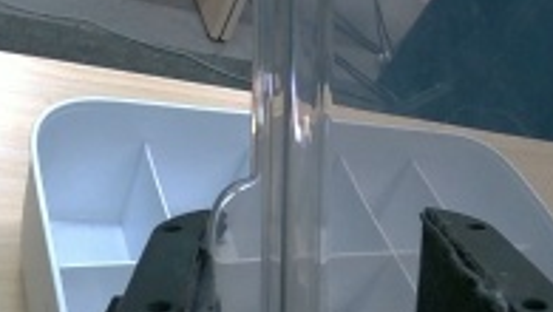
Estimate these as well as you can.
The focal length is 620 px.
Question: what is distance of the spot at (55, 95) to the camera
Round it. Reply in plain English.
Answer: The distance between the lens and the spot at (55, 95) is 0.40 m.

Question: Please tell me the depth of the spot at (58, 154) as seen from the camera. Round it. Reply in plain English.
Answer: The camera is separated from the spot at (58, 154) by 0.29 m.

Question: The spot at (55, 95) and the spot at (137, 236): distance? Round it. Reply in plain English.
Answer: A string stretched from the spot at (55, 95) to the spot at (137, 236) would measure 0.13 m.

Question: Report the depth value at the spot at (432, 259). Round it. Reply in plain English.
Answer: Along the camera's viewing axis, the spot at (432, 259) is 0.09 m out.

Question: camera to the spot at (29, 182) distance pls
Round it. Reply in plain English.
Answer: The depth at the spot at (29, 182) is 0.26 m.

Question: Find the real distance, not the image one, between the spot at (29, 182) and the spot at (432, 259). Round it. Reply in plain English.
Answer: distance from the spot at (29, 182) to the spot at (432, 259) is roughly 0.21 m

